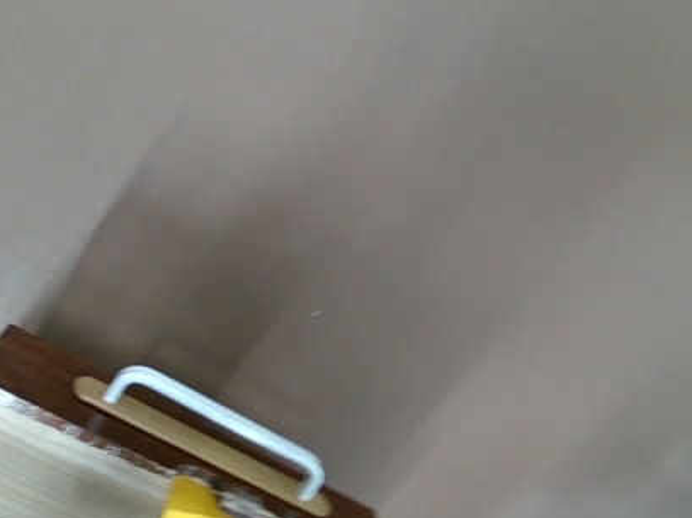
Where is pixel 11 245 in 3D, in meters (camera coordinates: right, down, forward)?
(-0.279, -0.011, 0.547)

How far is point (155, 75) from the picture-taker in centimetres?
51.6

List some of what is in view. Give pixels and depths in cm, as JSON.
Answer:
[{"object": "drawer", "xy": [101, 498], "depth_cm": 49.5}]

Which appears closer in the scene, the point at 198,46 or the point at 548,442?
the point at 198,46

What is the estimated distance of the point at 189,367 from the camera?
60.2 centimetres

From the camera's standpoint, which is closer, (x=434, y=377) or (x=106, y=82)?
(x=106, y=82)

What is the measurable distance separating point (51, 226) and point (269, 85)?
214 mm

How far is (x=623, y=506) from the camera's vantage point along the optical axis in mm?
713

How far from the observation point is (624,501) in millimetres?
711

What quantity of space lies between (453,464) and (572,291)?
216 millimetres

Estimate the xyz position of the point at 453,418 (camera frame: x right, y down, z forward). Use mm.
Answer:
(107, 161, 651)

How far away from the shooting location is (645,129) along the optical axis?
1.866ft

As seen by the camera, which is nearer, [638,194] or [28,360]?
[28,360]

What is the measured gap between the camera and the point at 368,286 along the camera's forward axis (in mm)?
593

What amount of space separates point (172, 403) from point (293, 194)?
197mm

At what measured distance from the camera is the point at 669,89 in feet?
1.833

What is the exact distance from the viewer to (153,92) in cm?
52.0

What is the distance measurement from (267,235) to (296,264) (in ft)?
0.119
